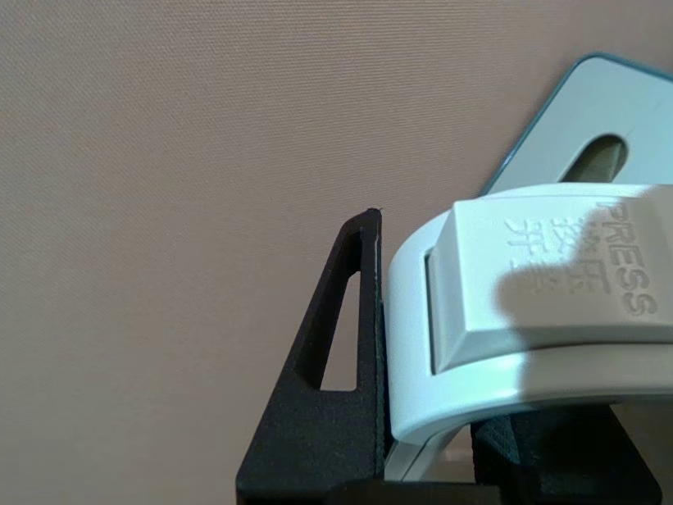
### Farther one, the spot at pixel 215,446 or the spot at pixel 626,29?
spot at pixel 215,446

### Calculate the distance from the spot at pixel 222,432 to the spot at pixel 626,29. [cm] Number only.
39.5

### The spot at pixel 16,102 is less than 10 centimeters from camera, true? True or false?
False.

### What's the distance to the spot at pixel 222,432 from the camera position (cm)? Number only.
39.4

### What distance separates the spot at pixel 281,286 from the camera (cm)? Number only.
34.9

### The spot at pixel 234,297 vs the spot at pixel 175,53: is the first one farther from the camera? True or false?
True.

